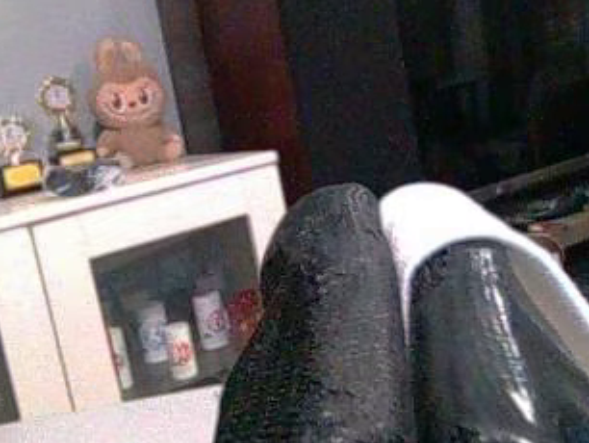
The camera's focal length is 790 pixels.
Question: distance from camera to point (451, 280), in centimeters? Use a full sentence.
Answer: In this image, the depth of point (451, 280) is roughly 7.4cm.

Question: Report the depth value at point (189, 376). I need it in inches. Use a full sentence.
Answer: The depth of point (189, 376) is 49.2in.

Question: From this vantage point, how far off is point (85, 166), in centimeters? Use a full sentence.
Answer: The z-distance from the camera to point (85, 166) is 113.4cm.

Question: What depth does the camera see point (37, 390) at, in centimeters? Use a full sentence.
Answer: Point (37, 390) has a depth from the camera of 107.3cm.

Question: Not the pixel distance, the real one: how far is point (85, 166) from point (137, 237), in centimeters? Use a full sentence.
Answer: The distance of point (85, 166) from point (137, 237) is about 12.7cm.

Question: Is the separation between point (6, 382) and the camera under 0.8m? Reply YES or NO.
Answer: NO

